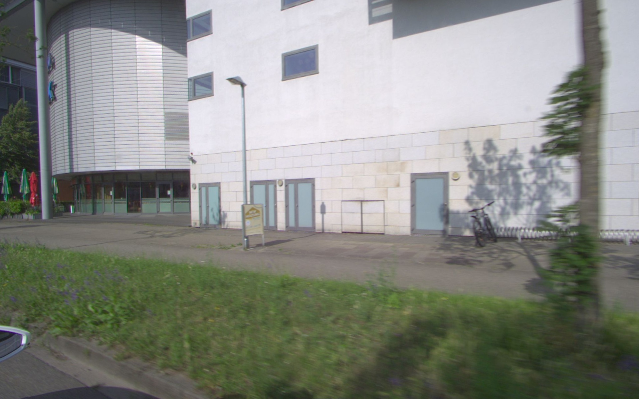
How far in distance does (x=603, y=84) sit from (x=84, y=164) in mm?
30759

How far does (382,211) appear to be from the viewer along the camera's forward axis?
40.3 ft

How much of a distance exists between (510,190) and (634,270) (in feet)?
15.0

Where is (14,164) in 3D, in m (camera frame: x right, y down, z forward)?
(-42.70, -5.51, 45.73)

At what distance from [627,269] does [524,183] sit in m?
4.45

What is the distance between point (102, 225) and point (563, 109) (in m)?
21.8

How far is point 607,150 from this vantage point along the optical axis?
2560 mm

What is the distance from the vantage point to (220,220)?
1612 cm

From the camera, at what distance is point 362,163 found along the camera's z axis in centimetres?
1262

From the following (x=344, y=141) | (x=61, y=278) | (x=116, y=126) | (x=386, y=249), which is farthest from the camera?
(x=116, y=126)

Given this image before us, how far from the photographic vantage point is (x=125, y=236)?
13.6 m

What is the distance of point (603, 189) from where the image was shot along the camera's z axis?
2.55 m

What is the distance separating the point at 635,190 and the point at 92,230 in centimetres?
2133

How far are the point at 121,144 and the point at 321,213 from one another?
19.1 meters

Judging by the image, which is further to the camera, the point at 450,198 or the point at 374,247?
the point at 450,198

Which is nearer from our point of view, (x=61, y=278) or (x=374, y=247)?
(x=61, y=278)

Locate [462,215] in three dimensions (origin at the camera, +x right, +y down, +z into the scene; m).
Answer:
(4.80, 0.33, 11.00)

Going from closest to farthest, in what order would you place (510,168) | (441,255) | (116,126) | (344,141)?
(441,255), (510,168), (344,141), (116,126)

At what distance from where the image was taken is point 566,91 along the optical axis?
2.67 metres

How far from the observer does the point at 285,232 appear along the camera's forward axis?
45.3 ft

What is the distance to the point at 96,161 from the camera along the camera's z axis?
24906mm

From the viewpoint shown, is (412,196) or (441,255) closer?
(441,255)

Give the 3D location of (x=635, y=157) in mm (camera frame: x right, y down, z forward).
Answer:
(8631, -1272, 8929)
